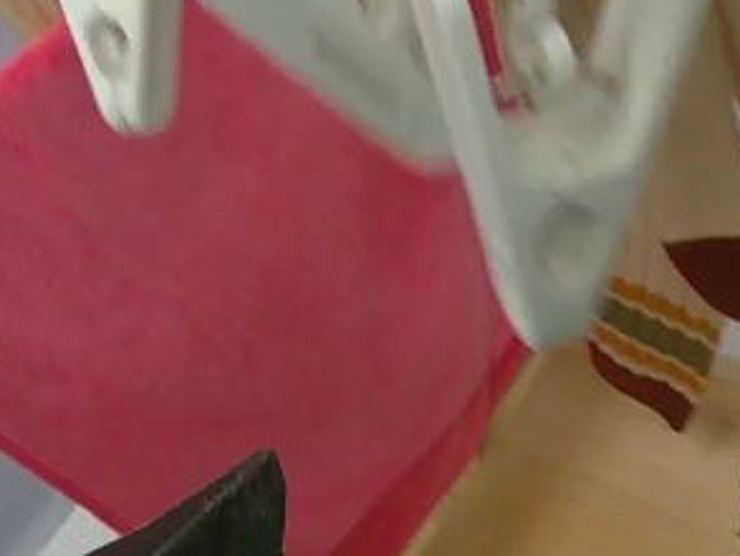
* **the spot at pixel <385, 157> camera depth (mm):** 408
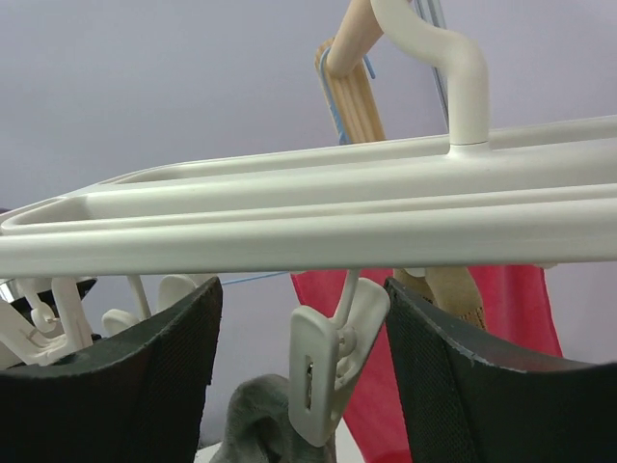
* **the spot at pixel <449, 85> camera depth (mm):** 126
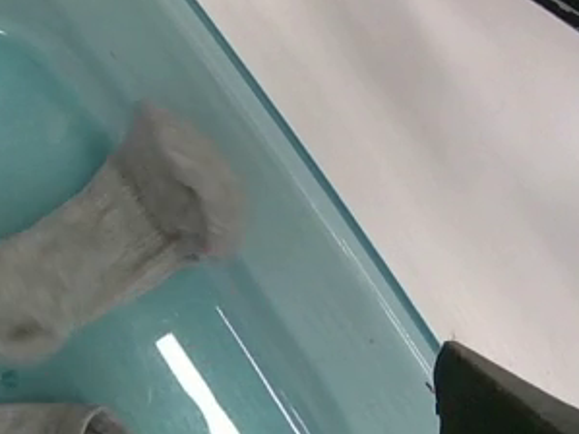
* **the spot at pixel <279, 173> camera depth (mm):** 363
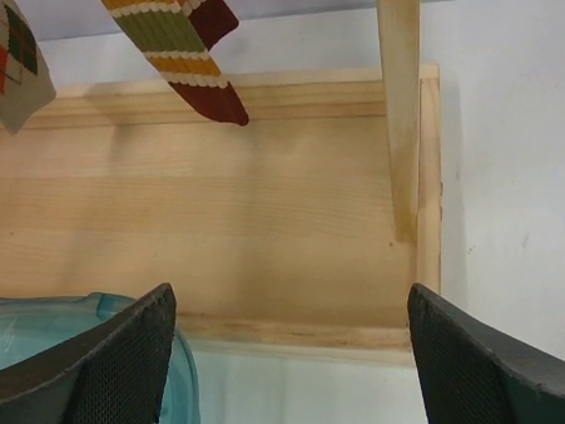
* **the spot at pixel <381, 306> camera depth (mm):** 360
